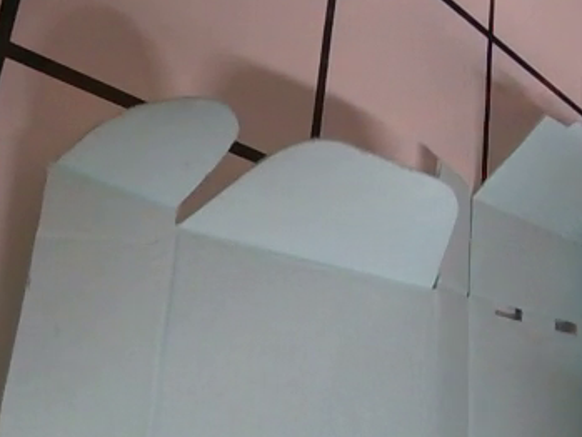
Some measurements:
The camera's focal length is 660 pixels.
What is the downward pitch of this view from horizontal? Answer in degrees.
45 deg
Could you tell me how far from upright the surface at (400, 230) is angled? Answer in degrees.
55 deg
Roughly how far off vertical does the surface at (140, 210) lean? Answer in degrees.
88 deg
